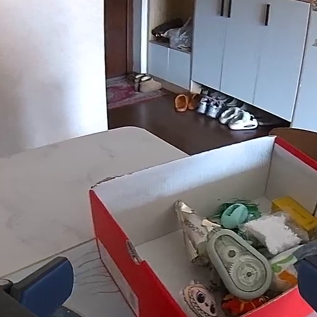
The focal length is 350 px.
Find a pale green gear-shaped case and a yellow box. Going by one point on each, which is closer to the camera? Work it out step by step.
Pale green gear-shaped case: pixel (238, 264), depth ≈ 34.8 cm
Yellow box: pixel (296, 213), depth ≈ 46.1 cm
Comparison: 34.8 < 46.1
Answer: pale green gear-shaped case
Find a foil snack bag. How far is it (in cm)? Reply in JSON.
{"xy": [190, 227], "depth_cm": 41.2}
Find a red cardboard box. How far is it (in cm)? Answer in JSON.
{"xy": [143, 286], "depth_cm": 29.4}
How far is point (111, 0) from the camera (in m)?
2.797
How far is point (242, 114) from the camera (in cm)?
243.5
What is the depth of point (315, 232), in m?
0.454
